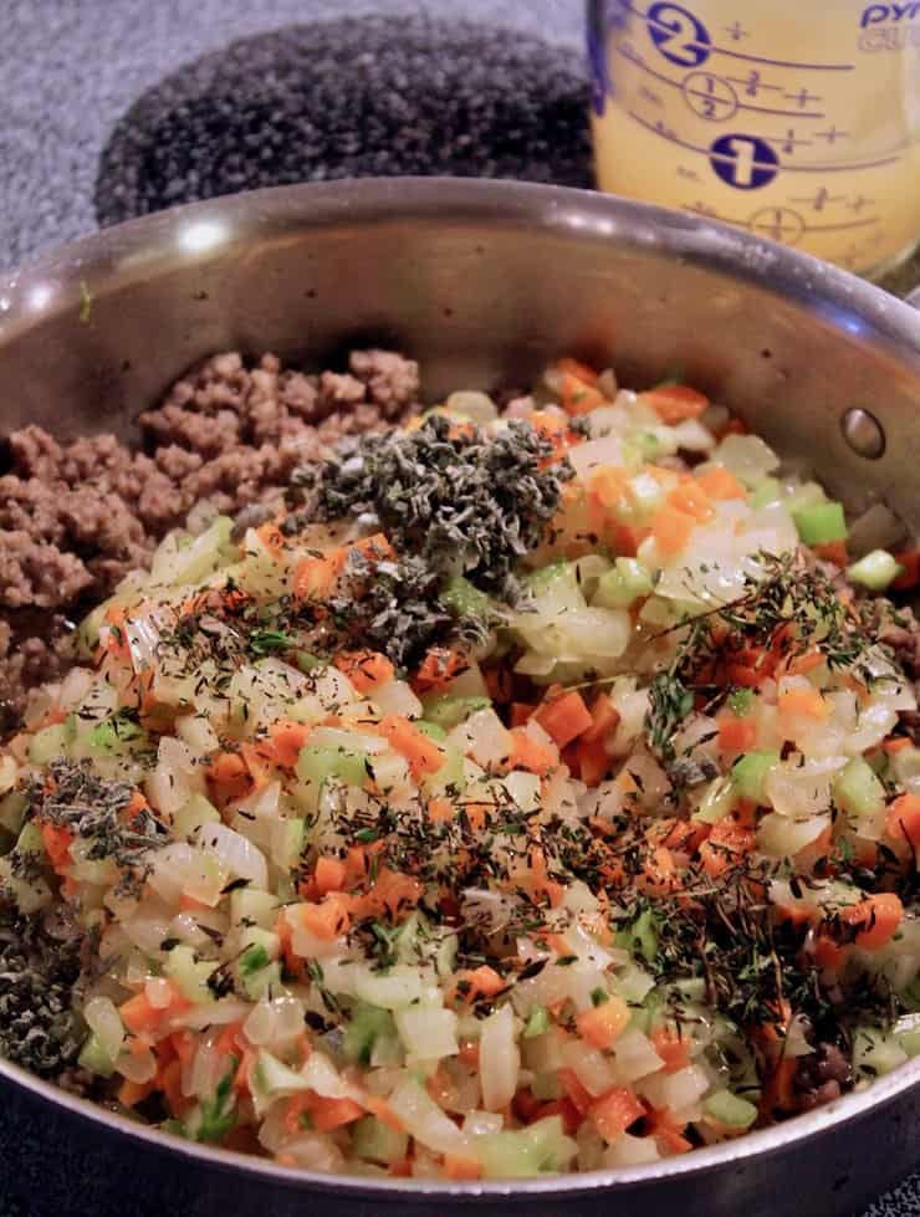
What's the biggest dimension of the diced celery near column 526, row 1150?
[A] 7.2 cm
[B] 1.9 cm
[C] 14.0 cm
[D] 3.7 cm
[B] 1.9 cm
What's the diced celery near column 526, row 1150's width? (Unit: cm)
0.9 cm
camera to the diced celery near column 526, row 1150 distance pls
[A] 82.5 cm
[B] 43.9 cm
[C] 23.3 cm
[B] 43.9 cm
